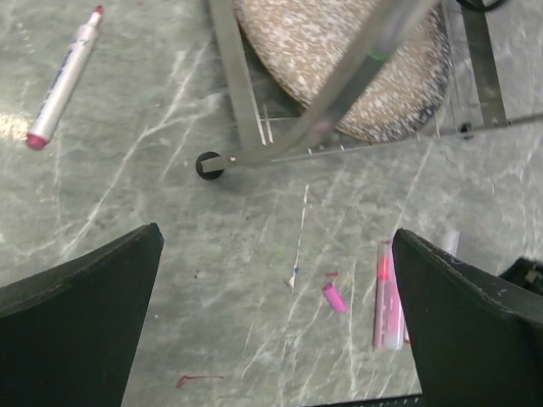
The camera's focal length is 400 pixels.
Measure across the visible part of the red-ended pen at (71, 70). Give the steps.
Actual size ≈ 11.4 cm
Edge pixels: (33, 148), (102, 7)
Size in the image = sqrt((102 - 33)^2 + (148 - 7)^2) = 157 px
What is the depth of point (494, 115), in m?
0.50
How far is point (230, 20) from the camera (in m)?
0.28
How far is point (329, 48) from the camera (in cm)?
35.4
